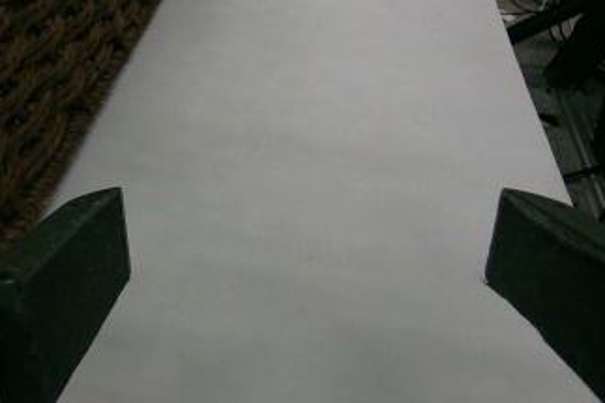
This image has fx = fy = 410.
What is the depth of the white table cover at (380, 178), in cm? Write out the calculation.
Real size ≈ 21.1 cm
Opposite edges: (64, 178), (559, 178)
Size in pixels = 559 − 64 = 495 px
Depth = focal length × real size ÷ size in pixels = 410 × 21.1 ÷ 495 = 17.5 cm
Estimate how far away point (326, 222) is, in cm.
15.8
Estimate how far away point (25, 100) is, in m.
0.137
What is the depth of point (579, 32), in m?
1.104
